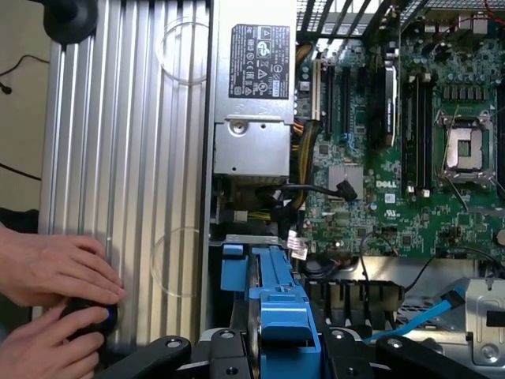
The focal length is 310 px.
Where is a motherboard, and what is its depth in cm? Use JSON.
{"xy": [427, 177], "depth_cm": 39.4}
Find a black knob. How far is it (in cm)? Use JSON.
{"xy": [76, 304], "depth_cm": 37.9}
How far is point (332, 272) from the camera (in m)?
0.392
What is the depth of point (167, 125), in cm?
43.5
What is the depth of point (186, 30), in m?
0.440
